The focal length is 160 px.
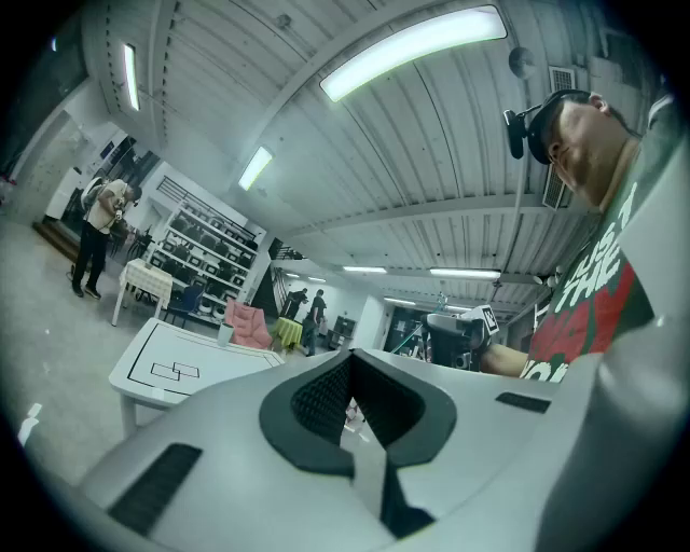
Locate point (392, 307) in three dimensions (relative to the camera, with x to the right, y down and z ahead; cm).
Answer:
(168.0, 124.6, 571.1)

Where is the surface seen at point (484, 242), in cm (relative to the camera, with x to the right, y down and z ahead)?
(223.3, -51.1, 215.1)

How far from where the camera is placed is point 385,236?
3112 millimetres

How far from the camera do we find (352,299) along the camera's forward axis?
5.648 metres

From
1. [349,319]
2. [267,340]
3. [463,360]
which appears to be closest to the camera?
[463,360]

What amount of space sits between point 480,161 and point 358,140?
1.304 m

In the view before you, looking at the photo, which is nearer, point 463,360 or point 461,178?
point 463,360

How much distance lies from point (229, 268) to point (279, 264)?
2.917 m

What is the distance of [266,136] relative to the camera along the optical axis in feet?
5.406

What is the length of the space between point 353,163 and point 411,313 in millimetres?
4961

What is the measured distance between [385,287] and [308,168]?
4918 millimetres

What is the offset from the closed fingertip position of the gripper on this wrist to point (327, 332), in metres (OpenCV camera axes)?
(-0.702, 2.065, 5.494)

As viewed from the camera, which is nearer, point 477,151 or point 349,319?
point 477,151

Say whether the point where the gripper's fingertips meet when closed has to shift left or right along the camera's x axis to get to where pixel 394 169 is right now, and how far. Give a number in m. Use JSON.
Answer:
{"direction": "right", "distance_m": 0.559}

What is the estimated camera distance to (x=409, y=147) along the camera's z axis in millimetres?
1388

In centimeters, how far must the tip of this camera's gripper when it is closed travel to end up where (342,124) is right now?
204.4

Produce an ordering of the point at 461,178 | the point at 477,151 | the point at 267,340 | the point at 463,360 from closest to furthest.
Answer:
the point at 463,360 < the point at 477,151 < the point at 461,178 < the point at 267,340

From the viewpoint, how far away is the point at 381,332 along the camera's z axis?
5572 millimetres

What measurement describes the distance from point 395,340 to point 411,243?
12.323ft

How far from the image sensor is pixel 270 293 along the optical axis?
5.606 metres

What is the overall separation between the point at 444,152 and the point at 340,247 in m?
3.201

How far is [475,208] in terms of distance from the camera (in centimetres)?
153.1

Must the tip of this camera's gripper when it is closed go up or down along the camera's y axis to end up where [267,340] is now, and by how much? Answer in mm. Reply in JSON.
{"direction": "down", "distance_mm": 886}

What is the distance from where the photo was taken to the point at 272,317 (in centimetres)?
553.4

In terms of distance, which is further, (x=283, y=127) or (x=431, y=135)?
(x=283, y=127)

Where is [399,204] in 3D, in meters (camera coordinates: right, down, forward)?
(0.772, -1.015, 2.216)

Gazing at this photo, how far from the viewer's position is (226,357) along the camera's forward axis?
668 millimetres
